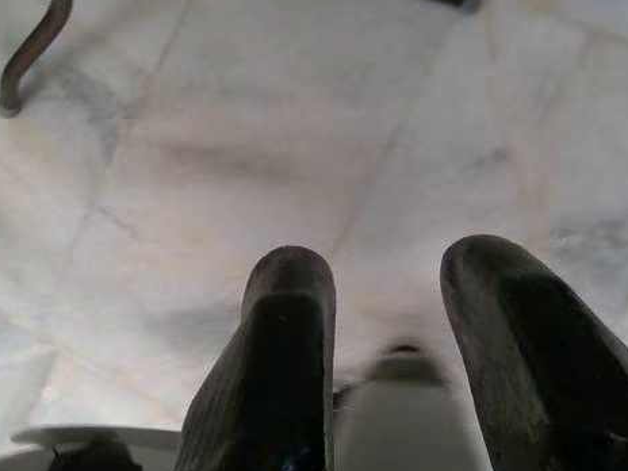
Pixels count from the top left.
**What distance separates the floor located at (307, 136) from point (22, 71)?**
15.4 in

**What is the depth value of the floor located at (307, 136)?**
26.7 in

**Is point (420, 25) or point (41, 73) the nearer one?**
point (420, 25)

**Can you tell how far point (198, 23) is from the camera?**
28.9 in

**distance point (198, 23) and point (477, 83)**
14.4 in

**how far away is point (123, 205) from point (475, 64)**
18.6 in

